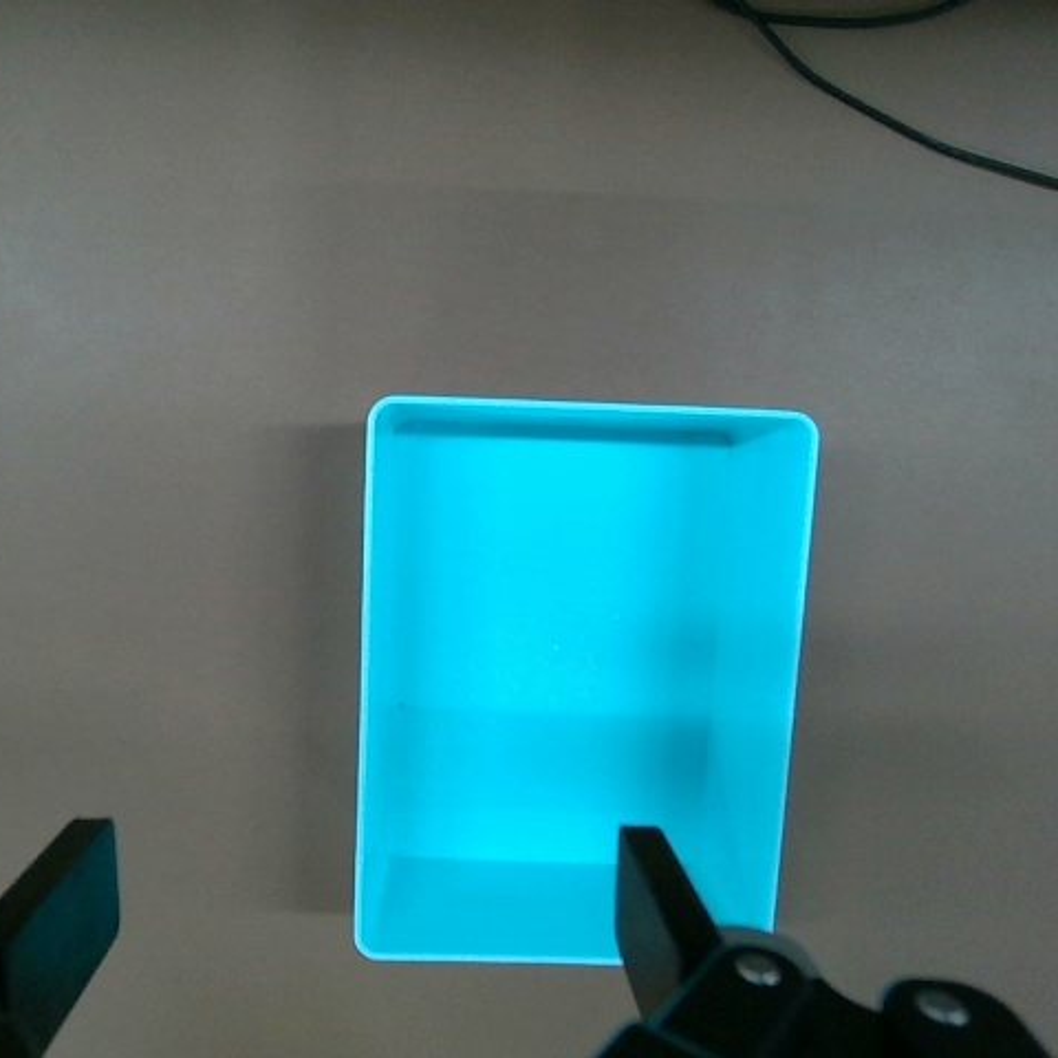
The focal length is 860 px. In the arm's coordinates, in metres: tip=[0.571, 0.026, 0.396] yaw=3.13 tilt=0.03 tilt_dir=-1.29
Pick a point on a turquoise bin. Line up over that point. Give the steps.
Turquoise bin: pixel (585, 585)
Spot straight below the gripper: (413, 567)
Error right in the picture ≈ 0.113 m
Error up in the picture ≈ -0.013 m
Picture right, in the arm's axes = (cos(yaw), sin(yaw)) = (cos(3.13), sin(3.13)) = (-1.000, 0.012)
Picture up, in the arm's axes = (-sin(yaw), cos(yaw)) = (-0.012, -1.000)
Move = error right * picture right + error up * picture up = 0.113 * (-1.000, 0.012) + (-0.013) * (-0.012, -1.000) = (-0.113, 0.014) m
Target = tip + move = (0.571, 0.026) + (-0.113, 0.014) = (0.458, 0.040) m
Length of the move = sqrt((-0.113)^2 + 0.014^2) = 0.114 m
Lined up to begin with (within 0.02 m)? 0.114 >= 0.02, so no
